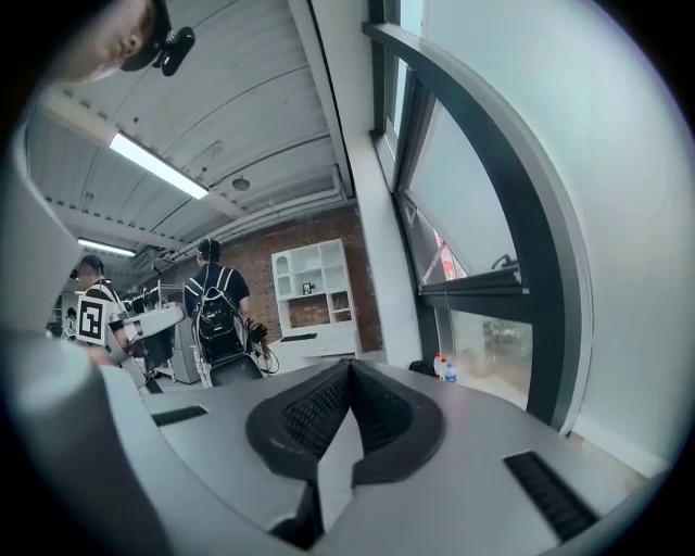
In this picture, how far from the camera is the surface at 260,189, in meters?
2.043 meters
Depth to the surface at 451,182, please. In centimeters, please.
62.2 centimeters
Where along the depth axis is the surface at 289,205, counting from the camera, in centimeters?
205.5 centimeters
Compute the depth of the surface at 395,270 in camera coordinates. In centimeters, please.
111.5 centimeters
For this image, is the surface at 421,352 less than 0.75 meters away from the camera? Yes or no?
No
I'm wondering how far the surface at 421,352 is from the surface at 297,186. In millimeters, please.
2573 millimeters
